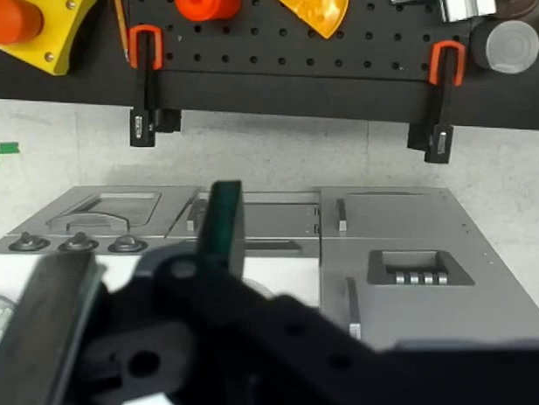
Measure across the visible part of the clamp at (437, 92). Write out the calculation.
True size ≈ 10.7 cm
Edge pixels: (426, 162), (446, 41)
Size in pixels = √((446 − 426)² + (162 − 41)²) = 123 px
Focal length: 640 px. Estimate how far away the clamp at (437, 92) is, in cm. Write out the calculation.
Distance from the camera = focal length × true size / size in pixels = 640 × 10.7 / 123 = 55.7 cm
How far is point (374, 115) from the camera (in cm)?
59.8
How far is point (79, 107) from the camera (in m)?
1.371
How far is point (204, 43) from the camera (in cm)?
57.8
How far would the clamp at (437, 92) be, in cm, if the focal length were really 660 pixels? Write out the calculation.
Distance from the camera = focal length × true size / size in pixels = 660 × 10.7 / 123 = 57.4 cm
